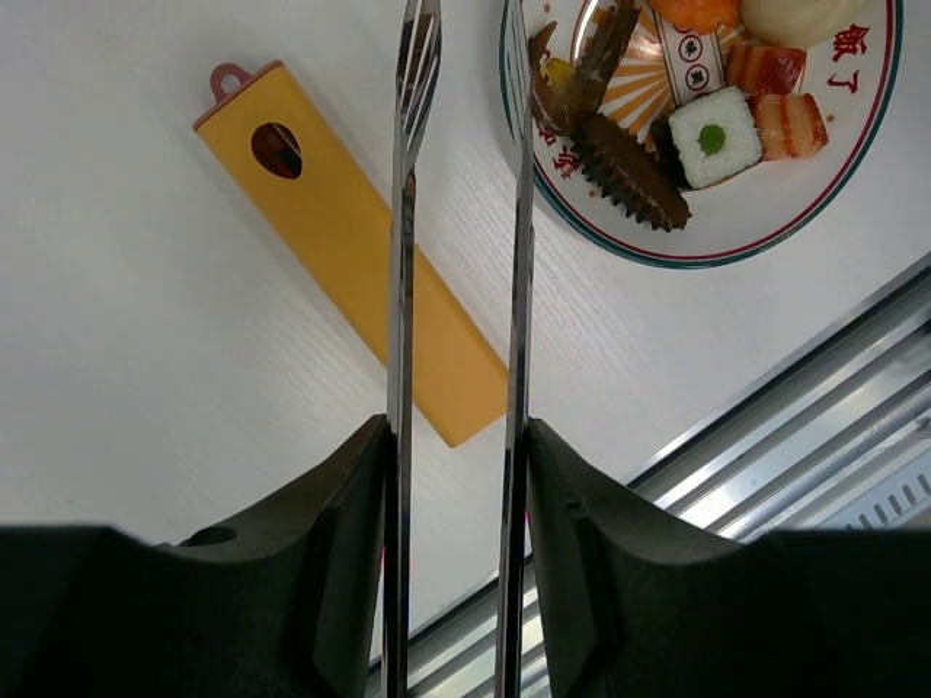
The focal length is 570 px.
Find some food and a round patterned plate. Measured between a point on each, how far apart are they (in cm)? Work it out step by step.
Food: at (758, 69), depth ≈ 26.4 cm
Round patterned plate: at (671, 66), depth ≈ 28.5 cm
Offset in the image plane ≈ 3.6 cm
Depth offset = 28.5 - 26.4 = 2.1 cm
Total distance = sqrt(offset in the image plane^2 + depth offset^2) = sqrt(3.6^2 + 2.1^2) = 4.2 cm
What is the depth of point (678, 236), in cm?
29.7
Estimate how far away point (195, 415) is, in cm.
31.2
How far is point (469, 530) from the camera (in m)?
0.348
